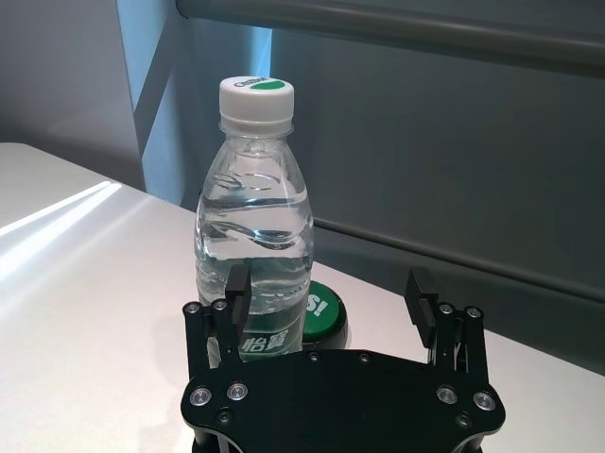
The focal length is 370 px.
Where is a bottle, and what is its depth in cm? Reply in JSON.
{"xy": [253, 212], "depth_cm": 15.1}
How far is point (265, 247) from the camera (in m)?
0.155
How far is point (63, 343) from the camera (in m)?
0.294
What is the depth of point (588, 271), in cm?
71.7
